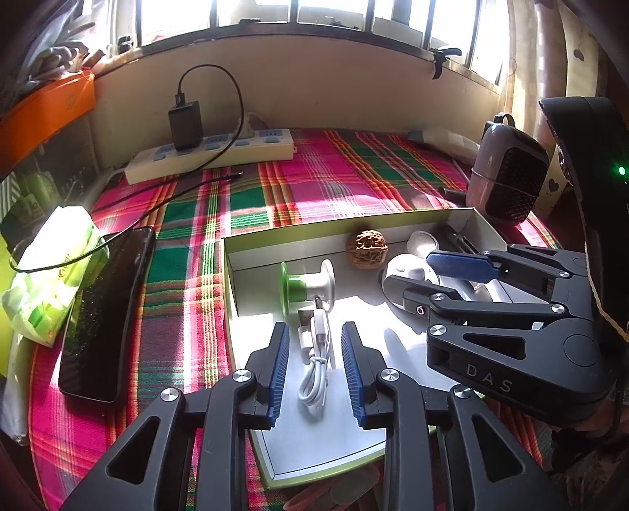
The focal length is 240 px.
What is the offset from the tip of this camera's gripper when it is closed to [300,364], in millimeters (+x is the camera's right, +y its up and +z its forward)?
(-8, -23, 5)

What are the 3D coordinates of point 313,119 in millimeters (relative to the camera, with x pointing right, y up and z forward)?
(-1, 282, 400)

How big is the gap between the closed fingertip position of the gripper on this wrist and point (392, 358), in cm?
5.6

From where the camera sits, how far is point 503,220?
0.24 metres

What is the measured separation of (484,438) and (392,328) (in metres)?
0.11

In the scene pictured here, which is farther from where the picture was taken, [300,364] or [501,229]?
[501,229]

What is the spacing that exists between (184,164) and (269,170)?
0.400ft

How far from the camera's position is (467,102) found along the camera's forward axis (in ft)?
1.30

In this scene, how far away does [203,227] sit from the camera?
0.21 m

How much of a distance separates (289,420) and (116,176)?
1.414 feet

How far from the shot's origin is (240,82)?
1.025 feet

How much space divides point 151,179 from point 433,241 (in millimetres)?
359

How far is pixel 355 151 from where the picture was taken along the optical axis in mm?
354

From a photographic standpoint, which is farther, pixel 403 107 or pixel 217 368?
pixel 403 107

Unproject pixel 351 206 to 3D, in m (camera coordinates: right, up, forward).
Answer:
(0.038, 0.063, 0.243)

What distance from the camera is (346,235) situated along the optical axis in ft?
0.60

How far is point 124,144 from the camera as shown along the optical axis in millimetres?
308

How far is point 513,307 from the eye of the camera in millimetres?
76

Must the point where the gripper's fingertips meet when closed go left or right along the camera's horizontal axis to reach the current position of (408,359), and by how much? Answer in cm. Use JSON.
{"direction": "right", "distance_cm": 6.1}

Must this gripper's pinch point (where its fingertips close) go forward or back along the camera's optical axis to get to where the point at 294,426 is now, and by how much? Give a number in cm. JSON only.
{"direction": "back", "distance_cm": 2.0}

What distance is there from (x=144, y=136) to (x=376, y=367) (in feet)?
1.62

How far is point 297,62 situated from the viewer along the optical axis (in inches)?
12.12

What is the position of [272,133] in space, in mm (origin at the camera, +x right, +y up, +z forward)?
(-63, 200, 319)

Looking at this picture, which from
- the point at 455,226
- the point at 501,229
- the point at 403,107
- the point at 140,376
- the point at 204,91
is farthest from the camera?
the point at 403,107

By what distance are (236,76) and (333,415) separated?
470mm

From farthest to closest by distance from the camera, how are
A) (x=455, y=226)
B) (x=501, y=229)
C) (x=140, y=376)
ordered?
1. (x=501, y=229)
2. (x=455, y=226)
3. (x=140, y=376)

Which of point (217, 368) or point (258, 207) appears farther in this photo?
point (258, 207)
